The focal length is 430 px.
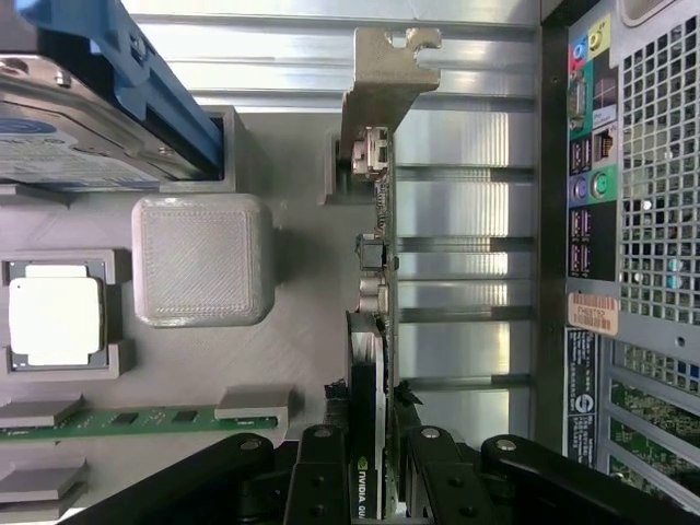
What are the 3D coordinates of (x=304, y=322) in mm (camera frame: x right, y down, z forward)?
(-24, 30, 235)

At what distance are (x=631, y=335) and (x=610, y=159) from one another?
0.08m

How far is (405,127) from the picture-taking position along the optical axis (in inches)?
9.46

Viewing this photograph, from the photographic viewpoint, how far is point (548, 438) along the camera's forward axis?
0.24m

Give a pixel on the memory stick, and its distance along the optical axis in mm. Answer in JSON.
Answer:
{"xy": [143, 418], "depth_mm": 216}

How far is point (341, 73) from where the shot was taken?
0.776 feet

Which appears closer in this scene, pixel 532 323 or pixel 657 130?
pixel 657 130

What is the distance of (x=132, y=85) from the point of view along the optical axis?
102 mm

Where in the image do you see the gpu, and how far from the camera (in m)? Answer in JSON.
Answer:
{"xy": [366, 373], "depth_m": 0.136}

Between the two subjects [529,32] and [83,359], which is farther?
[529,32]

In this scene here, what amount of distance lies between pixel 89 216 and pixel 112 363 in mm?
77

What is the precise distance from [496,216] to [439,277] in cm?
4.8

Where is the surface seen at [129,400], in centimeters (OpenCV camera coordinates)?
(-11.7, 7.1, 22.8)

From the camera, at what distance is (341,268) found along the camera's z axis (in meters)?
0.23

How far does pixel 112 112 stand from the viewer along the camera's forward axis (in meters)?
0.10

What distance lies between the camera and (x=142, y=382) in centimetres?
22.8

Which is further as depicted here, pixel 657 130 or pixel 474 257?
pixel 474 257

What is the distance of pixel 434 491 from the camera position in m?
0.08

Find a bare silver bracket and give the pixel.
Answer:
(385,77)

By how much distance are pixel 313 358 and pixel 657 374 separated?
16.6 centimetres
